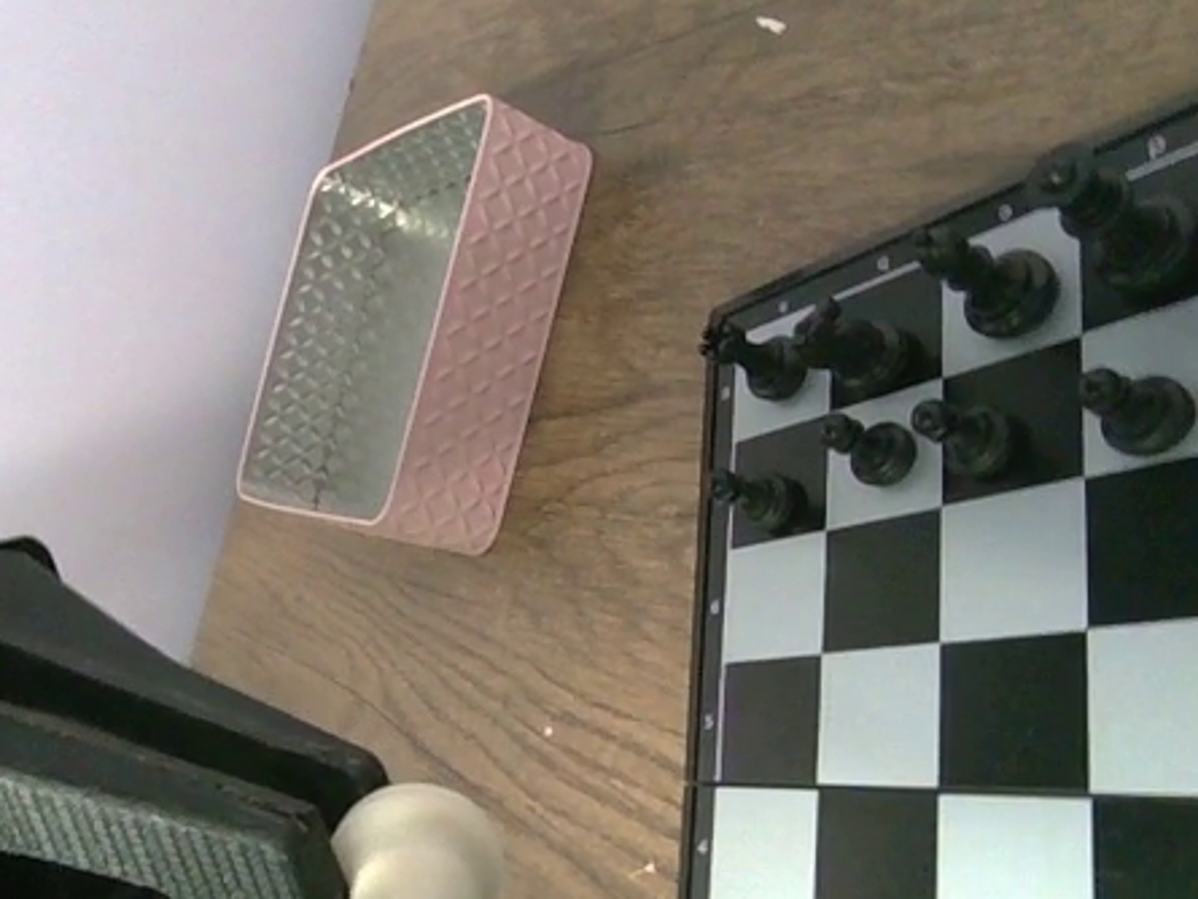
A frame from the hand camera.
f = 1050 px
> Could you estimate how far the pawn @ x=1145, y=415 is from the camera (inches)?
Depth: 7.7 in.
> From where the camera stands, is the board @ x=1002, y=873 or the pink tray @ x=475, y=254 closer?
The board sits closer.
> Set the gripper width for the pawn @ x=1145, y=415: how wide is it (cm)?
About 1.9 cm.
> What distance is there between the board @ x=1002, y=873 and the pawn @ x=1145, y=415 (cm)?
That's roughly 9.3 cm.
